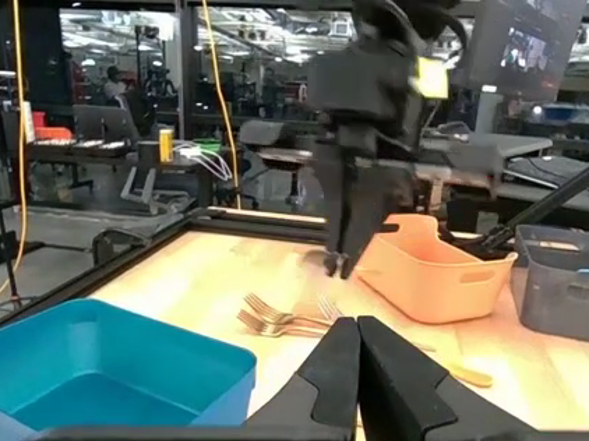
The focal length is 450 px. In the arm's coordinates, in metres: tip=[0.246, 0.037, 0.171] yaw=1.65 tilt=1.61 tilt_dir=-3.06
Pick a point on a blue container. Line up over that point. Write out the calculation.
Blue container: pixel (88, 364)
Where the gripper would land: below the image
Offset right in the image ≈ -0.191 m
Offset up in the image ≈ 0.244 m
Image right, in the arm's axes = (cos(yaw), sin(yaw)) = (cos(1.65), sin(1.65)) = (-0.079, 0.997)
Image up, in the arm's axes = (-sin(yaw), cos(yaw)) = (-0.997, -0.079)
Move = offset right * image right + offset up * image up = -0.191 * (-0.079, 0.997) + 0.244 * (-0.997, -0.079) = (-0.228, -0.210) m
New position = tip + move = (0.246, 0.037) + (-0.228, -0.210) = (0.018, -0.173) m
Distance to move = sqrt((-0.228)^2 + (-0.210)^2) = 0.310 m
Lined up before moving (within 0.02 m)? 0.310 >= 0.02, so no
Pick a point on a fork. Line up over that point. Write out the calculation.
Fork: pixel (271, 330)
Where the gripper would land: below the image
Offset right in the image ≈ -0.040 m
Offset up in the image ≈ 0.337 m
Image right, in the arm's axes = (cos(yaw), sin(yaw)) = (cos(1.65), sin(1.65)) = (-0.079, 0.997)
Image up, in the arm's axes = (-sin(yaw), cos(yaw)) = (-0.997, -0.079)
Move = offset right * image right + offset up * image up = -0.040 * (-0.079, 0.997) + 0.337 * (-0.997, -0.079) = (-0.333, -0.067) m
New position = tip + move = (0.246, 0.037) + (-0.333, -0.067) = (-0.087, -0.030) m
Distance to move = sqrt((-0.333)^2 + (-0.067)^2) = 0.340 m
Lined up before moving (within 0.02 m)? 0.340 >= 0.02, so no
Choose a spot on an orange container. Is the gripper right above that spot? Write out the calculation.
Orange container: pixel (438, 283)
Where the gripper would land: below the image
Offset right in the image ≈ 0.138 m
Offset up in the image ≈ 0.366 m
Image right, in the arm's axes = (cos(yaw), sin(yaw)) = (cos(1.65), sin(1.65)) = (-0.079, 0.997)
Image up, in the arm's axes = (-sin(yaw), cos(yaw)) = (-0.997, -0.079)
Move = offset right * image right + offset up * image up = 0.138 * (-0.079, 0.997) + 0.366 * (-0.997, -0.079) = (-0.376, 0.109) m
New position = tip + move = (0.246, 0.037) + (-0.376, 0.109) = (-0.130, 0.146) m
Distance to move = sqrt((-0.376)^2 + 0.109^2) = 0.391 m
Lined up (within 0.02 m)? 0.391 >= 0.02, so no
